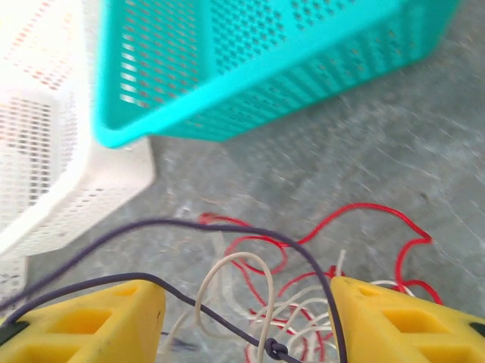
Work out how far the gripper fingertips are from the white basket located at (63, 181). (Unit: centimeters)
about 19.0 cm
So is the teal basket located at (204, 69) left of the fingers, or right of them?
left
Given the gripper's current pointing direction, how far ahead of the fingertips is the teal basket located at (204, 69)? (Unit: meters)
about 0.258 m
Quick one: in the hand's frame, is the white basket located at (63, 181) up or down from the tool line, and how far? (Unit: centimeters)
2.6 cm down
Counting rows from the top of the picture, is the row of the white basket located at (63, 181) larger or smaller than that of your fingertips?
smaller
